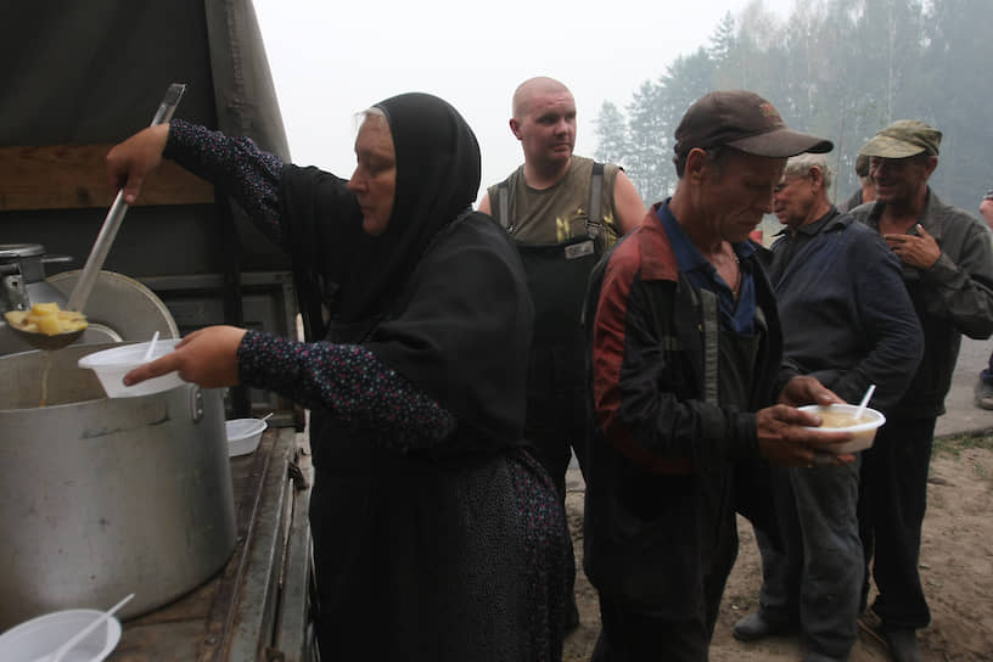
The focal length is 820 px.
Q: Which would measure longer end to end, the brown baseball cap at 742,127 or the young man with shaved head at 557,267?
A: the young man with shaved head
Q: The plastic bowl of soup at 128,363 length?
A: approximately 0.15 metres
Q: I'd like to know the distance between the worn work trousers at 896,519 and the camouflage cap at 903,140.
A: approximately 1.08 metres
